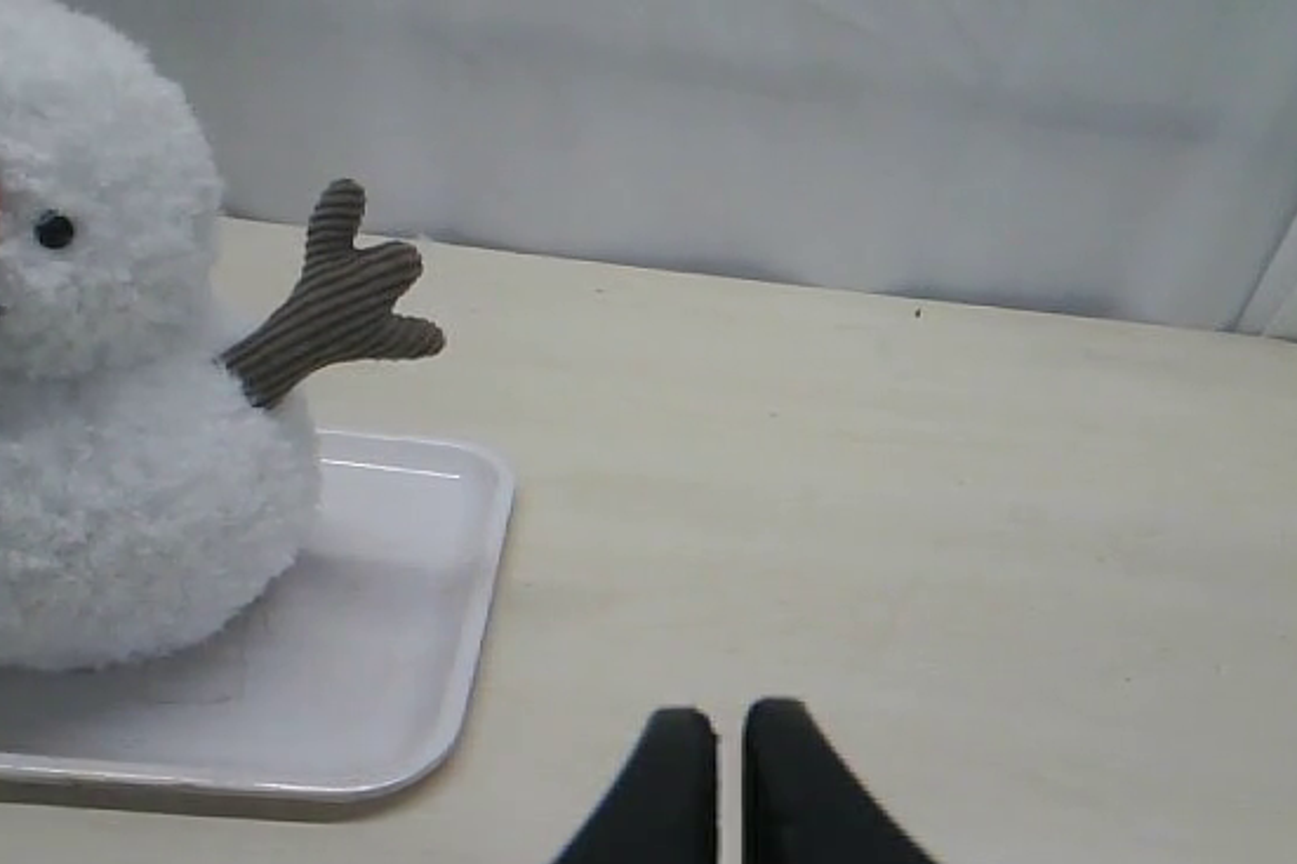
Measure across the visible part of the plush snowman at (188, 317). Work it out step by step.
True size ≈ 15.9 cm
Opposite edges: (188, 102), (188, 646)
Apparent size = 646 − 102 = 544 px
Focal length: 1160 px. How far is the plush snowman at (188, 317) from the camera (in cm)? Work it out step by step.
Distance from the camera = focal length × true size / apparent size = 1160 × 15.9 / 544 = 33.9 cm
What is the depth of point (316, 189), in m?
0.68
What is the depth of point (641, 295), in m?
0.67
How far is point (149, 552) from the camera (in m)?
0.32
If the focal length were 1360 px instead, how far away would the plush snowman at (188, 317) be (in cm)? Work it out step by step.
Distance from the camera = focal length × true size / apparent size = 1360 × 15.9 / 544 = 39.8 cm
